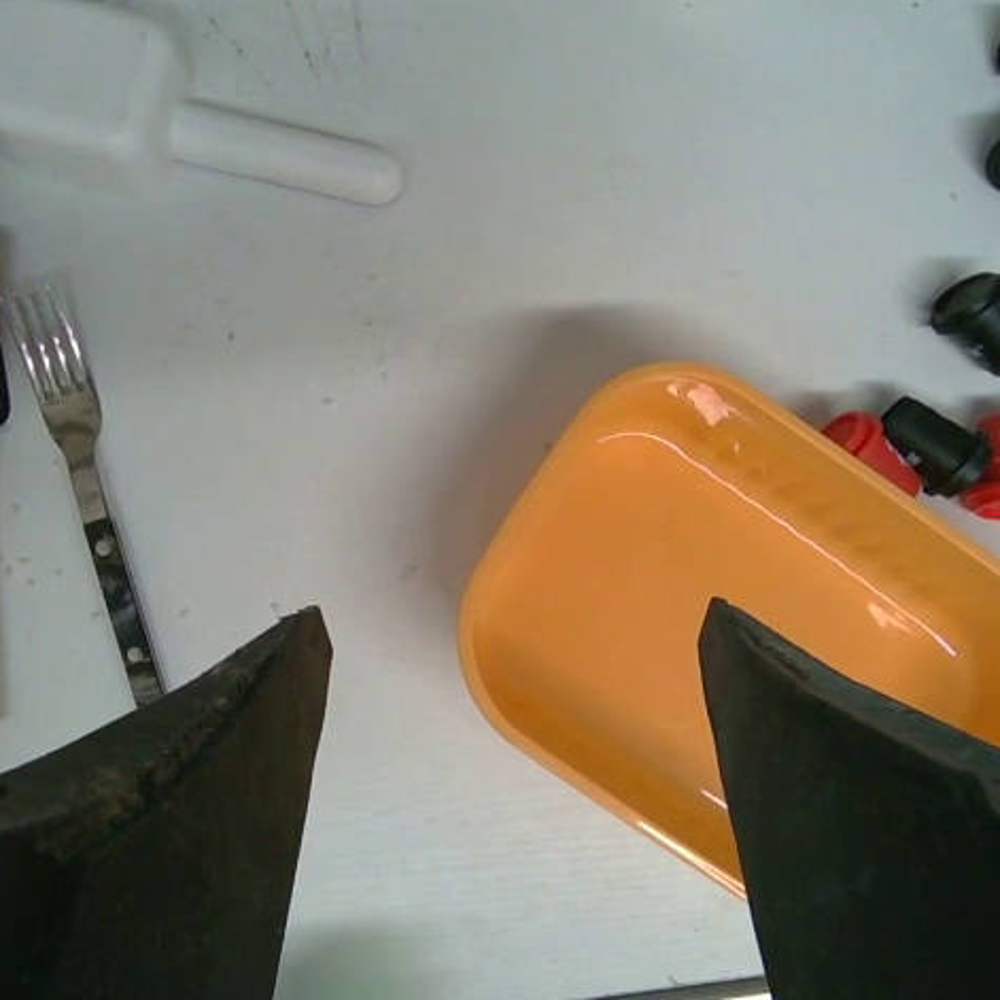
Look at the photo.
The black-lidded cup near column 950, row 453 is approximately 2.7 centimetres in width.
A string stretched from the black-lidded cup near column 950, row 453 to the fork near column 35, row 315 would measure 40.5 centimetres.
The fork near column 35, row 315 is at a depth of 35.8 centimetres.
